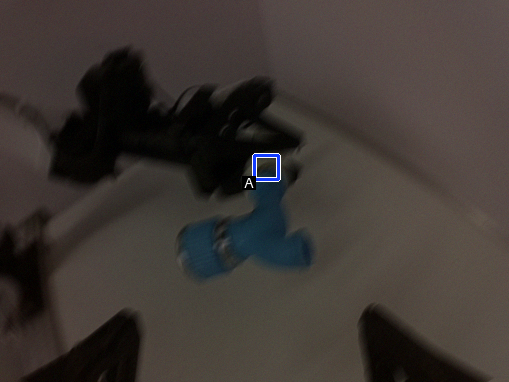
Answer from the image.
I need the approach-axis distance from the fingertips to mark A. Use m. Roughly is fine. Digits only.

0.14

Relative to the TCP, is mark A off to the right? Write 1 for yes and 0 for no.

1

